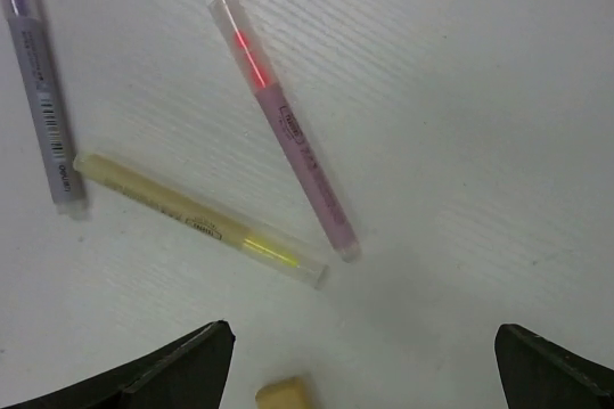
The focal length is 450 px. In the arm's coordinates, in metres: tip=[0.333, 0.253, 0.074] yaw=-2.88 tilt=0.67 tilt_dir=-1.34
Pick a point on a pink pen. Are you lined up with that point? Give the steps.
Pink pen: at (244, 35)
Where the gripper would land if lowered straight down: (360, 288)
Error right in the picture: about -0.049 m
Error up in the picture: about 0.112 m
Picture right, in the arm's axes = (cos(yaw), sin(yaw)) = (cos(-2.88), sin(-2.88)) = (-0.966, -0.259)
Picture up, in the arm's axes = (-sin(yaw), cos(yaw)) = (0.259, -0.966)
Move = error right * picture right + error up * picture up = -0.049 * (-0.966, -0.259) + 0.112 * (0.259, -0.966) = (0.076, -0.096) m
Target = tip + move = (0.333, 0.253) + (0.076, -0.096) = (0.409, 0.157) m
Length of the move = sqrt(0.076^2 + (-0.096)^2) = 0.122 m
Lined up (within 0.02 m)? 0.122 >= 0.02, so no
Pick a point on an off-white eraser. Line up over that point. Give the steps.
Off-white eraser: at (285, 403)
Where the gripper would land if lowered straight down: (360, 288)
Error right in the picture: about -0.038 m
Error up in the picture: about -0.055 m
Picture right, in the arm's axes = (cos(yaw), sin(yaw)) = (cos(-2.88), sin(-2.88)) = (-0.966, -0.259)
Picture up, in the arm's axes = (-sin(yaw), cos(yaw)) = (0.259, -0.966)
Move = error right * picture right + error up * picture up = -0.038 * (-0.966, -0.259) + (-0.055) * (0.259, -0.966) = (0.022, 0.063) m
Target = tip + move = (0.333, 0.253) + (0.022, 0.063) = (0.355, 0.316) m
Length of the move = sqrt(0.022^2 + 0.063^2) = 0.067 m
Lined up before moving (within 0.02 m)? 0.067 >= 0.02, so no
